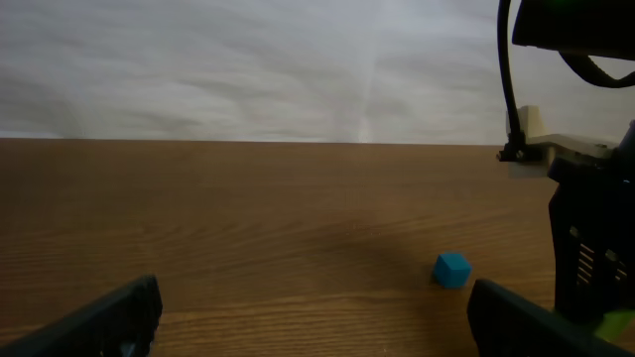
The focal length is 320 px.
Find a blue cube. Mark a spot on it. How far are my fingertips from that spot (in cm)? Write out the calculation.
Where the fingertips would meet: pixel (311, 298), depth ≈ 9.6 cm
Blue cube: pixel (451, 268), depth ≈ 33.9 cm
Ahead = object depth - fingertip depth = 33.9 - 9.6 = 24.3 cm
Right of the fingertips ≈ 15.0 cm
Down from the fingertips ≈ 5.9 cm
Total distance = sqrt(ahead^2 + right^2 + down^2) = sqrt(24.3^2 + 15.0^2 + 5.9^2) = 29.2 cm
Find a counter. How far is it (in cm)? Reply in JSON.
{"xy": [198, 218], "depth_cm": 41.2}
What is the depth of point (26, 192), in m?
0.42
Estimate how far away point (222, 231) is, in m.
0.40
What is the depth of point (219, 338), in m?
0.27
